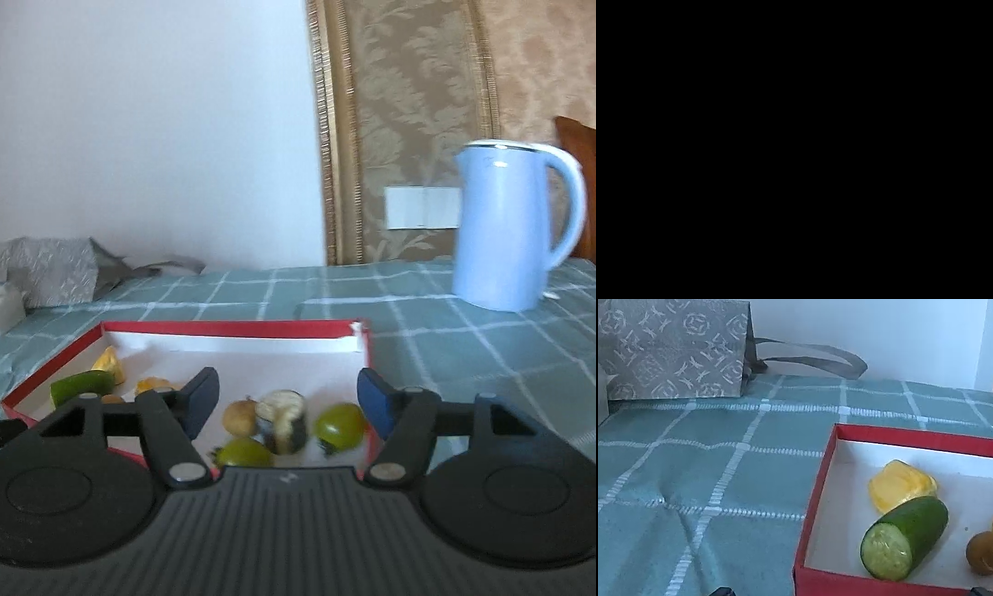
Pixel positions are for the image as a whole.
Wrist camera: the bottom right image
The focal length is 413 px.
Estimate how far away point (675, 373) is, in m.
0.440
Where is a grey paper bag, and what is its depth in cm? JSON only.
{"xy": [653, 354], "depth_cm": 43.0}
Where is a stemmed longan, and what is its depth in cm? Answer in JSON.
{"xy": [989, 550], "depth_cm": 22.6}
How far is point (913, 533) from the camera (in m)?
0.217
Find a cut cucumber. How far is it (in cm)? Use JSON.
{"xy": [904, 538], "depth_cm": 21.1}
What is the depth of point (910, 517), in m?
0.226
